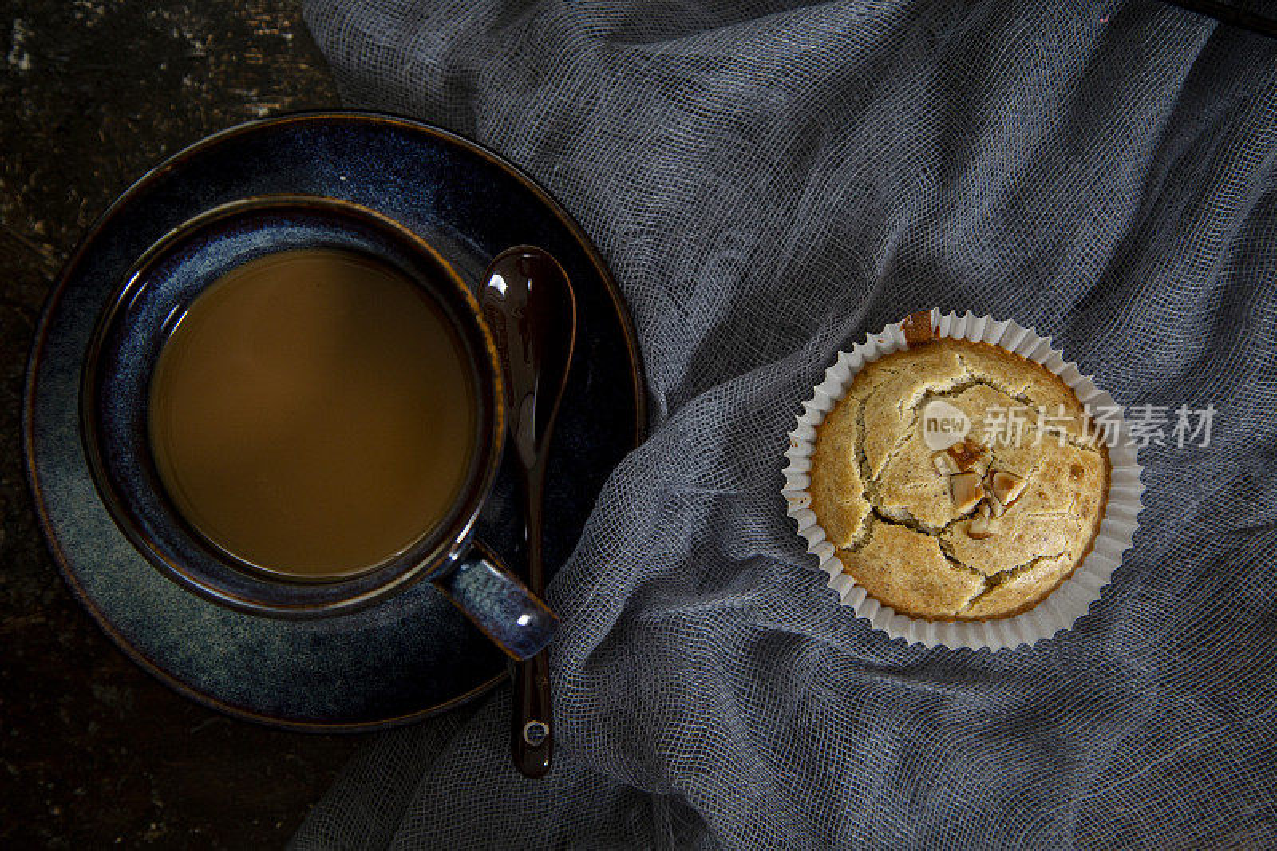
From the camera, how far is the ceramic coffee cup in centimeters? Leave out the unit.
30.4
I'd like the distance from the camera to the blue glazed saucer. Report lengths in centimeters. Leave out the unit.
33.3
Tell me how far it is between the ceramic coffee cup @ (x=138, y=462) and the white paper cupcake liner @ (x=1057, y=599). Report lengths in centimeters. Leave out the unit.
22.0
Find the depth of the cup rim. Report lengths in centimeters. Leave out the unit.
29.9
